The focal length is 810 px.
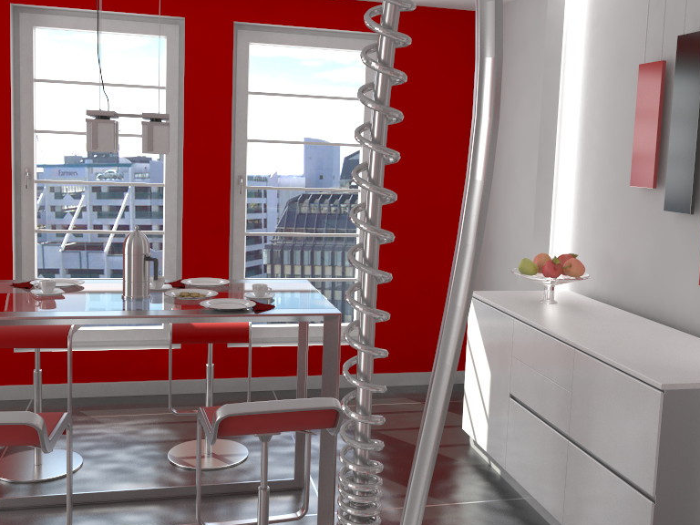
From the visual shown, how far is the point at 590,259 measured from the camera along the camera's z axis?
14.7 ft

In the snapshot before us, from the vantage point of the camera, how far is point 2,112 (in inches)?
193

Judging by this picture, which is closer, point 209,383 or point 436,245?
point 209,383

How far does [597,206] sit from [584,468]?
1709mm

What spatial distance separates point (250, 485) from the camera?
12.6 feet

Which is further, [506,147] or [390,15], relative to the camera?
[506,147]

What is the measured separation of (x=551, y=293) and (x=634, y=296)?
41 cm

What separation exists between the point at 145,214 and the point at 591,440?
10.7 feet

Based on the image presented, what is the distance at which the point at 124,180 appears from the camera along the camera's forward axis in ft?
17.1

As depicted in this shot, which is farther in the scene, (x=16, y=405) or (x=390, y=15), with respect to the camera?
(x=16, y=405)

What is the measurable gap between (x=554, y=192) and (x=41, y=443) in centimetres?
343

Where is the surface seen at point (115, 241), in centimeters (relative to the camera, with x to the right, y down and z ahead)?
(-150, -14, 526)

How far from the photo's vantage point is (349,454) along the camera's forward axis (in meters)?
4.37

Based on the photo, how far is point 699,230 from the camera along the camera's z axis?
11.6 feet

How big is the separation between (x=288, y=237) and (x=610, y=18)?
2.47 metres

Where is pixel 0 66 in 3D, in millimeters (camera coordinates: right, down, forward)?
(-2068, -1159, 4854)

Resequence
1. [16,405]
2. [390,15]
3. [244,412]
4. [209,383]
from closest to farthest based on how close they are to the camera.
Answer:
1. [390,15]
2. [244,412]
3. [209,383]
4. [16,405]

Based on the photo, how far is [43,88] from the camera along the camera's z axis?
16.5 ft

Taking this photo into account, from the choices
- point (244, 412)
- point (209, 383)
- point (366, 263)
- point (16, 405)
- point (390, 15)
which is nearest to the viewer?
point (390, 15)

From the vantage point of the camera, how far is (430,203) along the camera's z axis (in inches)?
219

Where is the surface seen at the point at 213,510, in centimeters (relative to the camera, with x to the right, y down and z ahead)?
(-61, 111, 366)

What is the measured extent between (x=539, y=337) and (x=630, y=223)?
939mm

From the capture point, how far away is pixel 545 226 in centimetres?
473
